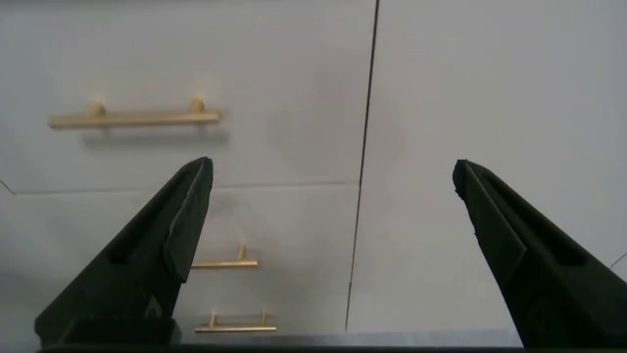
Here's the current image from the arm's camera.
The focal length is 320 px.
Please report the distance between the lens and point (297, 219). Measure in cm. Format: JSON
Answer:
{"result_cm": 42.1}
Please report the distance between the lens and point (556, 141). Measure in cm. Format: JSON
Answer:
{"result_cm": 34.8}
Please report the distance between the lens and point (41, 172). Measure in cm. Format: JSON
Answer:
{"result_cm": 33.5}
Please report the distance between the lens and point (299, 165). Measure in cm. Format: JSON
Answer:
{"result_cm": 35.2}
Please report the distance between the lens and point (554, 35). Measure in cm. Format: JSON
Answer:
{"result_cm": 26.0}
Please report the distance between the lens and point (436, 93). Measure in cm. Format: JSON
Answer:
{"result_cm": 29.7}
